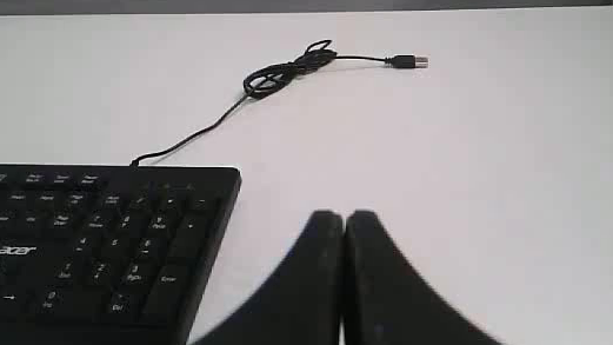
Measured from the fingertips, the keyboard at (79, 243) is 26.3 cm away.
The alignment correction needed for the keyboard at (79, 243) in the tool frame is 14.6 cm to the left and 10.9 cm down.
